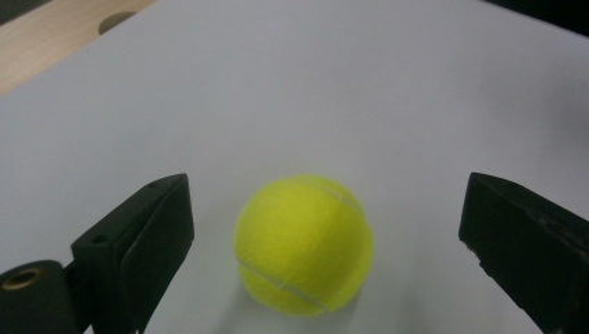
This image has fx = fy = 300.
Edge to edge, how wide is the tennis ball? A rough figure will do. Reply in plain English.

The true width of the tennis ball is 6 cm.

